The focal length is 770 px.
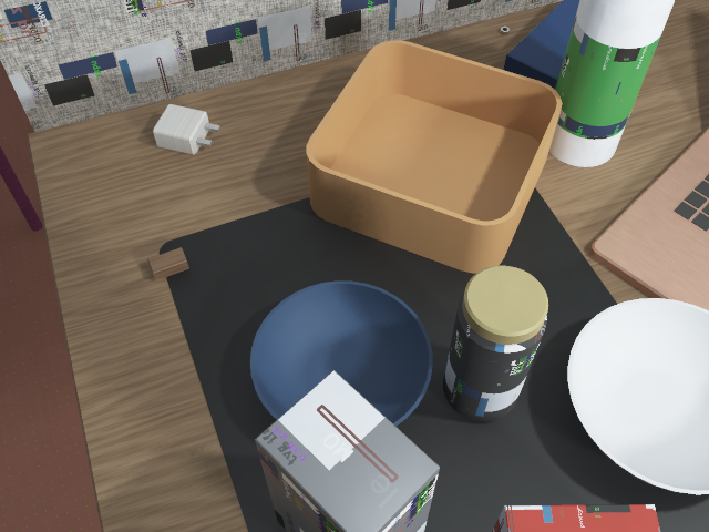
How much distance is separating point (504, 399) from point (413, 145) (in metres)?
0.31

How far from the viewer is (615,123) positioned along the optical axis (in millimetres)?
738

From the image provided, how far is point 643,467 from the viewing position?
58.8 cm

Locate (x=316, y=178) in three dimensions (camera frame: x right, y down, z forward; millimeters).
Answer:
(-35, -79, 702)

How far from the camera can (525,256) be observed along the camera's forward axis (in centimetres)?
71.9

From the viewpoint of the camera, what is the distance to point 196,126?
30.78 inches

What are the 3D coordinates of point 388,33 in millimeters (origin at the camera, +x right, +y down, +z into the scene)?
(45, -311, 1036)

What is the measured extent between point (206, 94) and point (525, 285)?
465 millimetres

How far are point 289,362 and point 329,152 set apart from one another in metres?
0.22

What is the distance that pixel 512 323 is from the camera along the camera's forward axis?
514 mm

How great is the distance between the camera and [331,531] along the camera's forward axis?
0.45 m

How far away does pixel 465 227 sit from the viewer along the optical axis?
0.66 meters

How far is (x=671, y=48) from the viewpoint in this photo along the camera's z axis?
2.917ft

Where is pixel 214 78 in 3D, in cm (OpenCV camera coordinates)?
(-17.9, -24.0, 99.0)

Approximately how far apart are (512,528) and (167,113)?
0.53 metres

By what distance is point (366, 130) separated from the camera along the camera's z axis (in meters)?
0.81

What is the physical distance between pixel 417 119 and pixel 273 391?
350 millimetres
